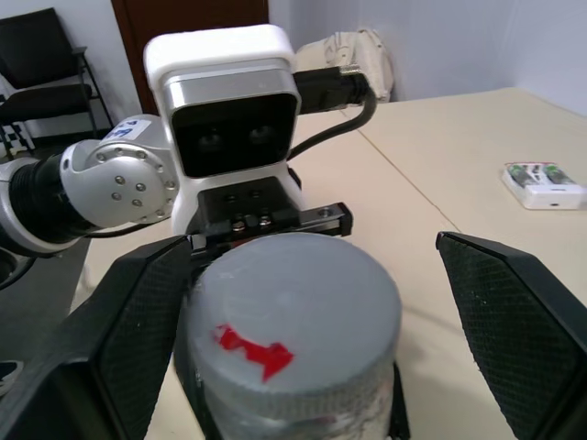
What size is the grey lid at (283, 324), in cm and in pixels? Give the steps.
Real span ≈ 4.5 cm
Endpoints: (189, 324), (399, 324)
Span in the image = 399 − 189 = 210 px
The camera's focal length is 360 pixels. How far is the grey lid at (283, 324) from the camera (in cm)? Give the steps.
Depth = focal length × real span ÷ span in the image = 360 × 4.5 ÷ 210 = 7.7 cm
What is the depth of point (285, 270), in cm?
8.3
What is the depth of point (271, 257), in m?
0.086
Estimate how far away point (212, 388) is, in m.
0.074
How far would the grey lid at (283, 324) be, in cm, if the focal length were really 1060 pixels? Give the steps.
Depth = focal length × real span ÷ span in the image = 1060 × 4.5 ÷ 210 = 22.7 cm
